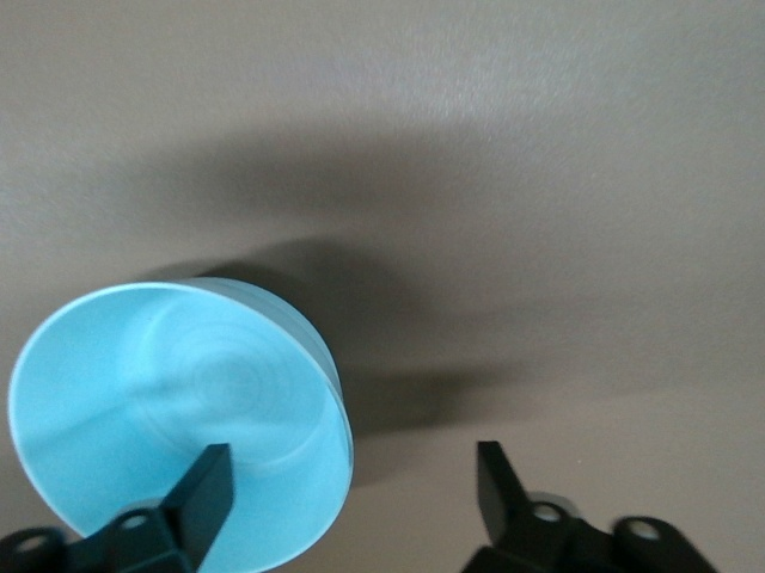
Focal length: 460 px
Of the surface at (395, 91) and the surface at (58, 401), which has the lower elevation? the surface at (395, 91)
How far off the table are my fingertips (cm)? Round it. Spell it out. four centimetres
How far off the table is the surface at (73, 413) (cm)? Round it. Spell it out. two centimetres
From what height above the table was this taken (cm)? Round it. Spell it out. eighteen centimetres
